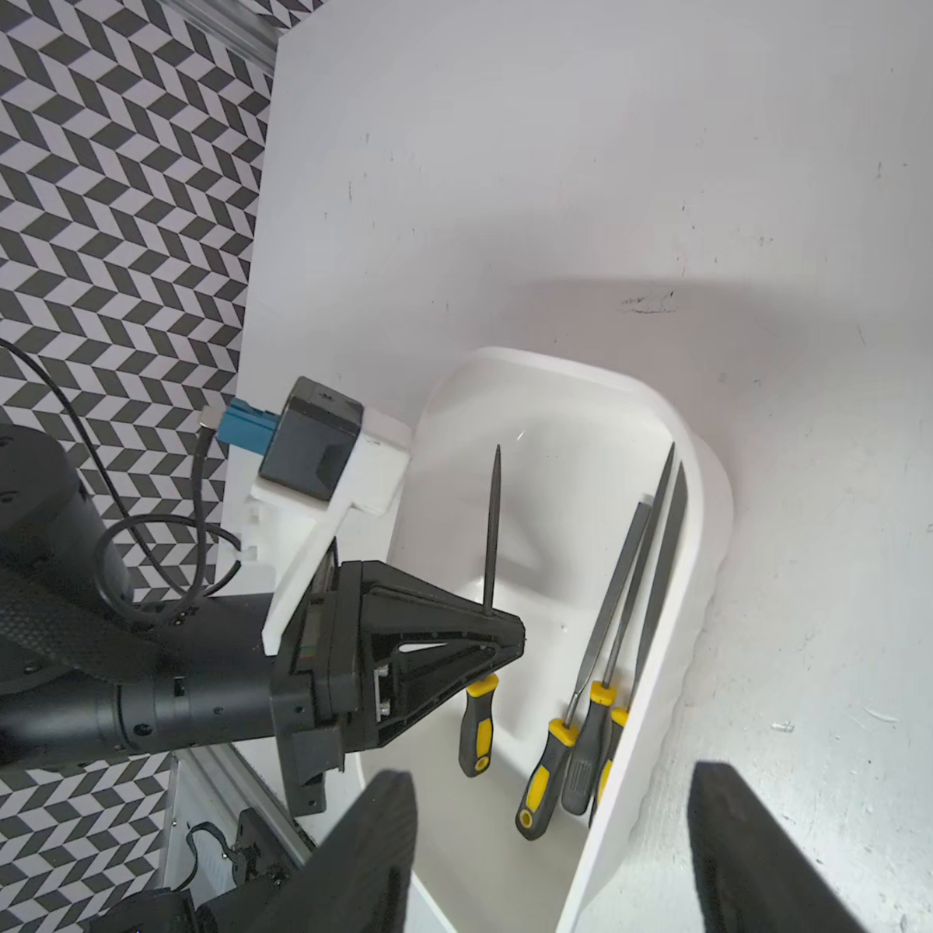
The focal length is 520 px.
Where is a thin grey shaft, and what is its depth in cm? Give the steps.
Location: (643, 510)
Endpoints: (565, 723), (646, 503)
Span in pixels = √((646 - 565)² + (723 - 503)²) = 234 px
Real span ≈ 11.6 cm
Depth = focal length · real span / span in pixels = 520 · 11.6 / 234 = 25.8 cm
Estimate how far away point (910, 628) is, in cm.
19.2
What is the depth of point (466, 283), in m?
0.349
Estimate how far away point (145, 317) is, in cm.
58.9
